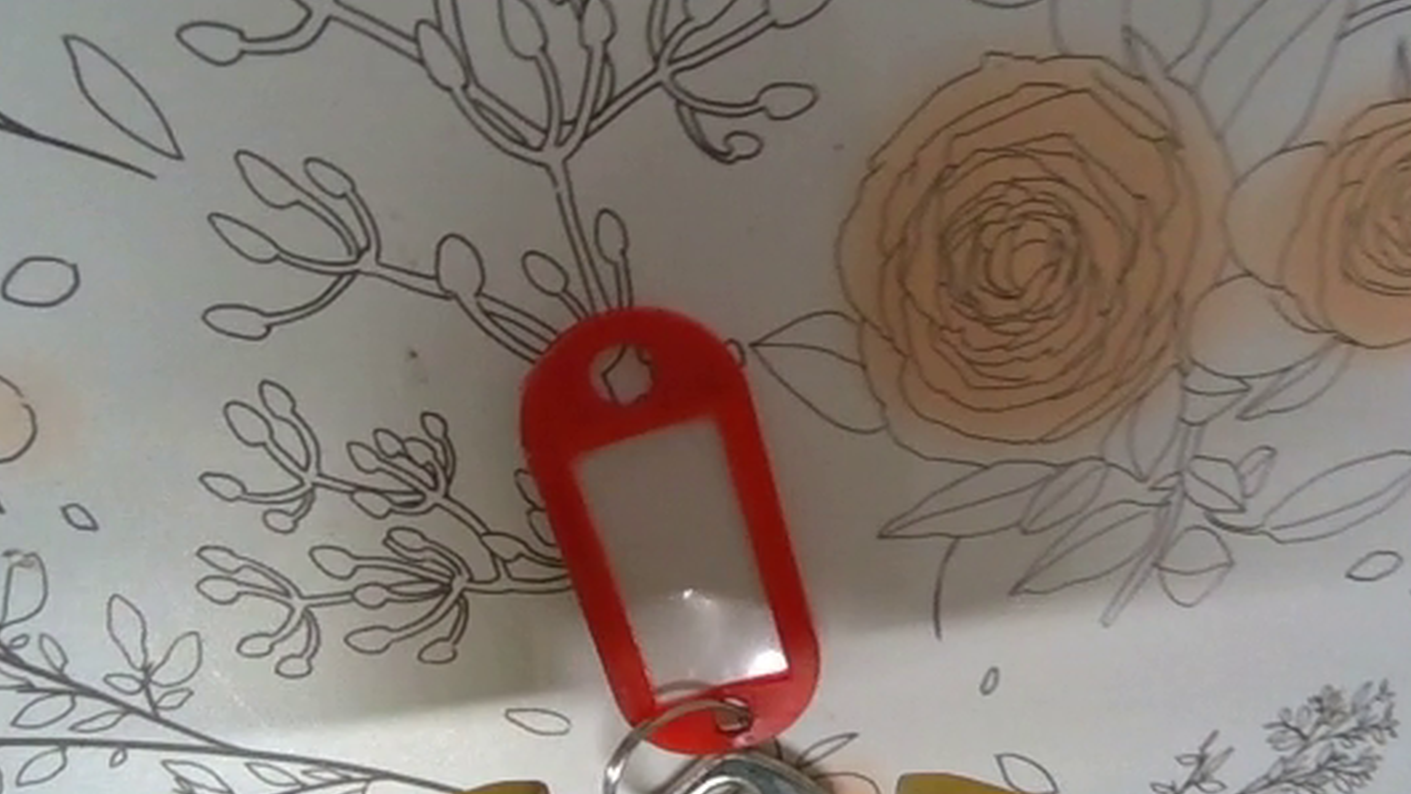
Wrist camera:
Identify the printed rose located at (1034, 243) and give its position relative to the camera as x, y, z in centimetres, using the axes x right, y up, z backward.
(3.1, 1.8, -10.1)
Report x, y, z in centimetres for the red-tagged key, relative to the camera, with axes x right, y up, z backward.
(-1.3, 0.1, -9.8)
